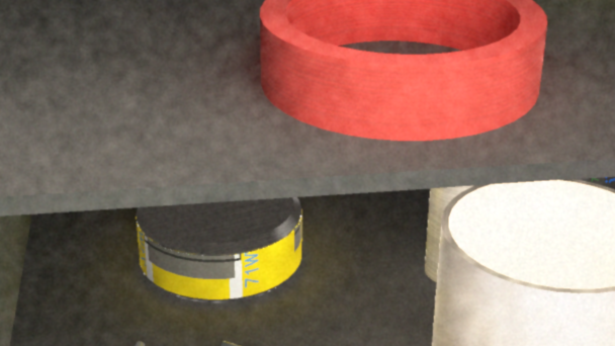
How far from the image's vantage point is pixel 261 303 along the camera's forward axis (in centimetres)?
52.6

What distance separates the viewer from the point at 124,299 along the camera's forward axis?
52.8 centimetres

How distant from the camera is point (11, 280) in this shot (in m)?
0.513

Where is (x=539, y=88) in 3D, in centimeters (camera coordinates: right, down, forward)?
(7.7, -2.8, 35.3)

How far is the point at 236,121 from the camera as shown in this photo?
12.93 inches

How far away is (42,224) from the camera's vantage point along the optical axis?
0.594 m

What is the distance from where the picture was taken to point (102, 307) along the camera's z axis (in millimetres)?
522

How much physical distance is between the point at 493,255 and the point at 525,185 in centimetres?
3.6

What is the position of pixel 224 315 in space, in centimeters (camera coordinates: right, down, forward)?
(-4.1, 6.9, 51.7)

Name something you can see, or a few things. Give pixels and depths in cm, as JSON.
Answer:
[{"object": "can", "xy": [221, 247], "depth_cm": 50.9}, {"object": "mug", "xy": [556, 341], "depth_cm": 39.3}]

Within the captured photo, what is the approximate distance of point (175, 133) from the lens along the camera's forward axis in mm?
321

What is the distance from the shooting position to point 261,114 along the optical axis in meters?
0.333

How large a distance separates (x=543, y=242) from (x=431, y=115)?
182 millimetres
